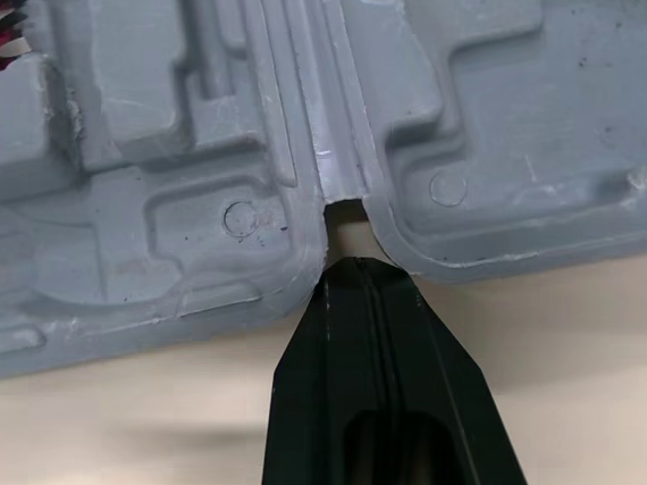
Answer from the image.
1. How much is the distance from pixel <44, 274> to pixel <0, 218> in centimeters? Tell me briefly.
I get 1.8 cm.
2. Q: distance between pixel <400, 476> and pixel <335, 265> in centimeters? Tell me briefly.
It comes to 4.1 cm.
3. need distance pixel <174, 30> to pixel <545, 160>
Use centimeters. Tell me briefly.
8.4 cm or so.
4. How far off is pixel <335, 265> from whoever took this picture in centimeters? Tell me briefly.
Around 9.0 cm.
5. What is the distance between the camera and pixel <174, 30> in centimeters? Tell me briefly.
Close to 9.1 cm.
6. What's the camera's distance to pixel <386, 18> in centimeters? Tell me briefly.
Approximately 8.9 cm.
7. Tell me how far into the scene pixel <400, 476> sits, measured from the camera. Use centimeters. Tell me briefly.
Looks like 6.3 cm.
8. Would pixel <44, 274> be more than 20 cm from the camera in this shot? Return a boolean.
false
